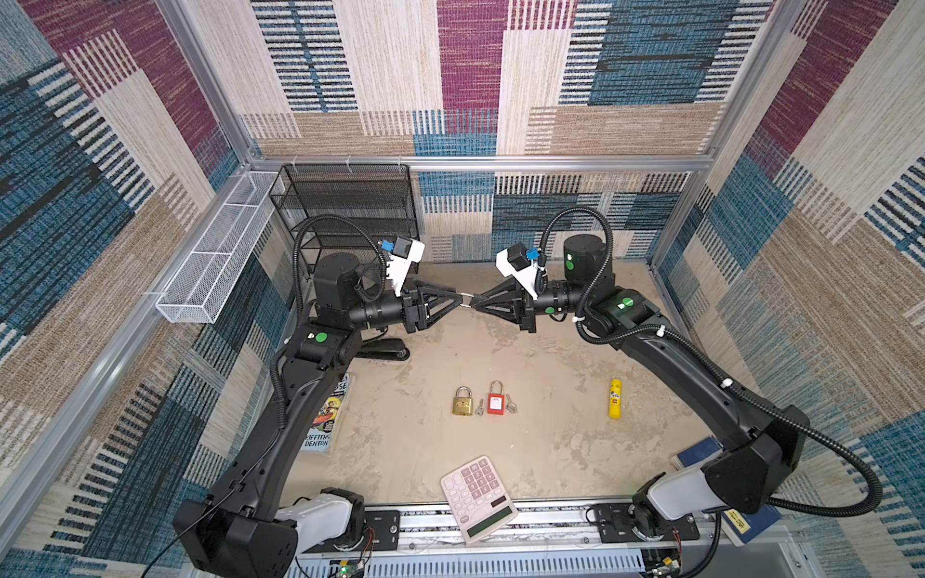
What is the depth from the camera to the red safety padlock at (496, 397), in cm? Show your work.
True size ≈ 9.3 cm
Opposite edges: (496, 379), (496, 415)
Size in pixels = 415 − 379 = 36 px
Focal length ≈ 370 px
Depth = focal length × true size ÷ size in pixels = 370 × 9.3 ÷ 36 = 95.6 cm
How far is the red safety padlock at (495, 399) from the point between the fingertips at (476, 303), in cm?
35.7
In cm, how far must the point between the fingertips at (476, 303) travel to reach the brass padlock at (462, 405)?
36.3
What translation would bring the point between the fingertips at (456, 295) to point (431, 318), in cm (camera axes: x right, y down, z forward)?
-4.0, 3.8, -4.1
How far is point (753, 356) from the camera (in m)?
0.862
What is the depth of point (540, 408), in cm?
91.8
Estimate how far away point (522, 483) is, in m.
0.801
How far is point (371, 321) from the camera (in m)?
0.568
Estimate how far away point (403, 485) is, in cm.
79.8
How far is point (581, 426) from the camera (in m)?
0.887
